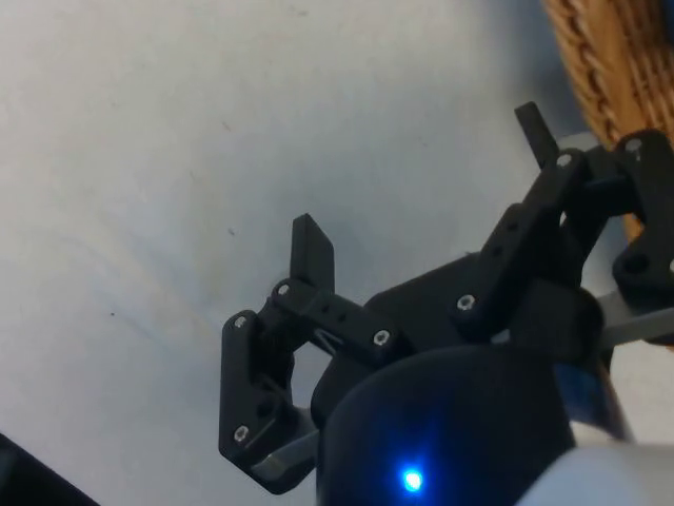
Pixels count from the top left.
Input: Tell me the distance from the camera to point column 458, row 237. Measure in centimetres.
Output: 38.3
Input: Work out how far point column 60, row 488 is from the camera's viewpoint. Measure in centimetres.
Output: 58.3
Input: which of point column 305, row 45 and point column 1, row 348 does the camera see from farther away
Output: point column 1, row 348
Input: Let me know the depth of point column 140, row 280. Measure in centimetres.
Output: 41.2
Input: Point column 134, row 479 — depth? Measure in centimetres.
Output: 56.1
Input: Tell me the distance from the viewpoint to point column 359, row 40. Measure in centimetres.
Output: 31.0
Input: Give me the direct distance from point column 458, row 237 to point column 140, row 280. Measure in centimetres.
Output: 20.3
Input: Find the distance between point column 60, row 488 and point column 305, row 45. Measure in centimetres.
Output: 47.3
